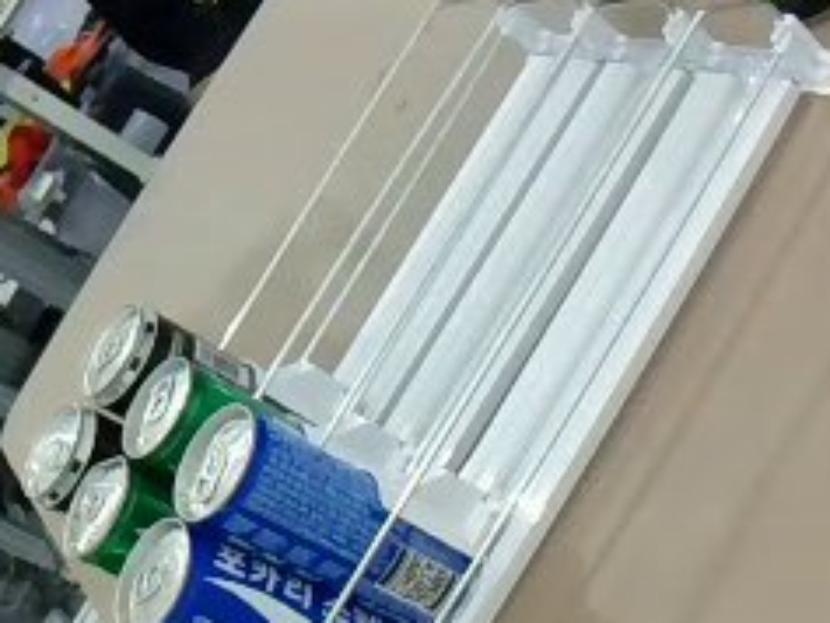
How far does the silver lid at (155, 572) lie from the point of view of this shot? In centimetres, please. Approx. 51.5 cm.
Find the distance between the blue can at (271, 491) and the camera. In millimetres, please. Approx. 500 mm.
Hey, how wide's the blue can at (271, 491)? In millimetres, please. Approx. 50 mm.
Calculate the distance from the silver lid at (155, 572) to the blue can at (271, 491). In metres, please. Approx. 0.060 m.
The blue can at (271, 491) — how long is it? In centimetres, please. Approx. 13.0 cm.
